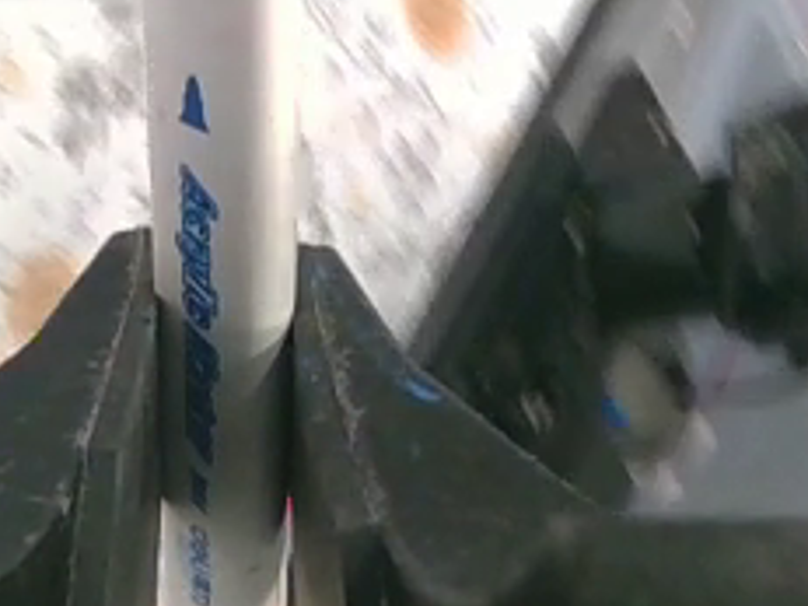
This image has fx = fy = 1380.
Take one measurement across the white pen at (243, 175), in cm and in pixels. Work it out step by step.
Actual size ~ 1.2 cm
Edges: (152, 175), (295, 175)
Apparent size = 295 - 152 = 143 px
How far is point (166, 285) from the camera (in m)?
0.118
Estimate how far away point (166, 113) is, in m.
0.107
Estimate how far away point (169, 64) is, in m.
0.104
